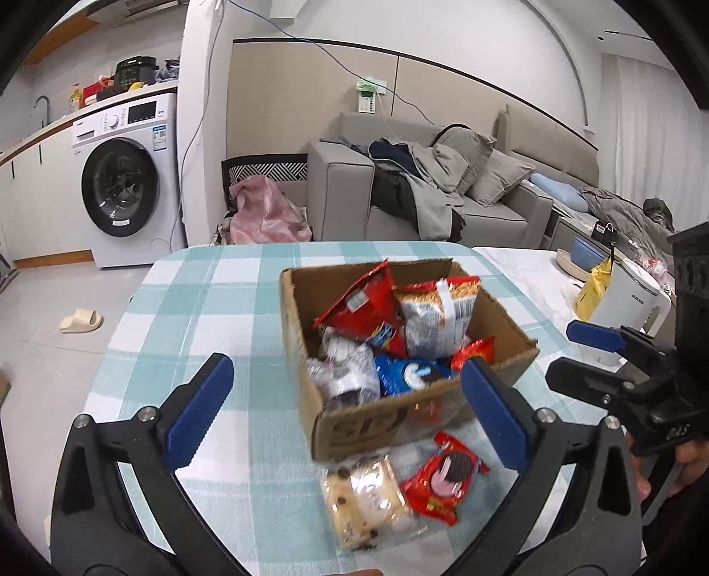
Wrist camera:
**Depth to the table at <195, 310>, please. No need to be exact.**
0.4m

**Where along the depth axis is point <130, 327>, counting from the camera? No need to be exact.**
0.4m

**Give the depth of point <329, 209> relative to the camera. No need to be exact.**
1.3m

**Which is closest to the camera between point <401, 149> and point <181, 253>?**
Point <181, 253>

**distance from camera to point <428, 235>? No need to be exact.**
1.3m

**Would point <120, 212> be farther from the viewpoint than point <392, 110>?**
Nope

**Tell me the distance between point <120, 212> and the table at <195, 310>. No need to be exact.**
1.5m

